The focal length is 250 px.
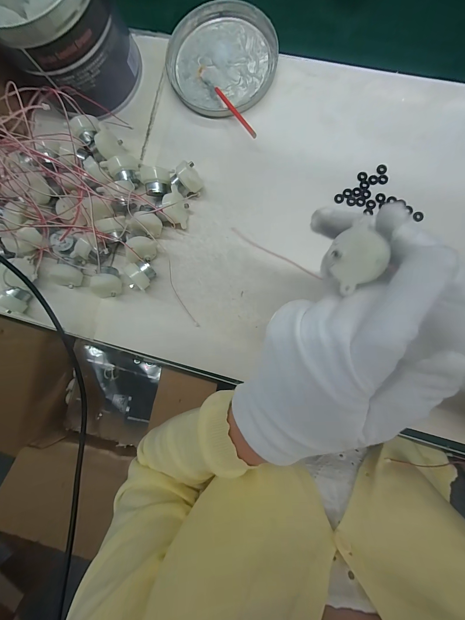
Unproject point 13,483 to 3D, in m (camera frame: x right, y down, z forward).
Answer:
(-0.451, 0.357, 0.539)

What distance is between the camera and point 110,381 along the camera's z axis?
2.123 ft

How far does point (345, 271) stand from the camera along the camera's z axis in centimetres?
14.8

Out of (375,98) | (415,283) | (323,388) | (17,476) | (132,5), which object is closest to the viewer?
(415,283)

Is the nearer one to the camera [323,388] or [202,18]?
[323,388]

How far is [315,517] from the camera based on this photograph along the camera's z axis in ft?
0.648

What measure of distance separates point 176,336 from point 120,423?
480 mm

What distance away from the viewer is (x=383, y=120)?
26.9cm

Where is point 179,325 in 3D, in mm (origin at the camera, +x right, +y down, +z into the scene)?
(-61, 17, 295)

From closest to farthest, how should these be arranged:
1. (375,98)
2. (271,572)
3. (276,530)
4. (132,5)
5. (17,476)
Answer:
(271,572), (276,530), (375,98), (132,5), (17,476)

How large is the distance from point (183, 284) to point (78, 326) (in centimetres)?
13.8

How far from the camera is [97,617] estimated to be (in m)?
0.169

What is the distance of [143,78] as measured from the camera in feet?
1.022

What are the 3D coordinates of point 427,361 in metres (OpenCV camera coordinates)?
(0.101, 0.026, 0.125)

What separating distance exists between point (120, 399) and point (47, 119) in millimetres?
572

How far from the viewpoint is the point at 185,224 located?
292 millimetres

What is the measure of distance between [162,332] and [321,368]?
0.679 feet

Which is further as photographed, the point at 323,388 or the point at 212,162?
the point at 212,162

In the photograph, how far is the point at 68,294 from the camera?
31.5 centimetres

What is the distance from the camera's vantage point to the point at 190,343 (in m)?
0.293

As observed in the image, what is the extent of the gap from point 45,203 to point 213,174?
193mm

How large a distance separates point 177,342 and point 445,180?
34.6 centimetres

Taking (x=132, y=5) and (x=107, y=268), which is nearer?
(x=107, y=268)
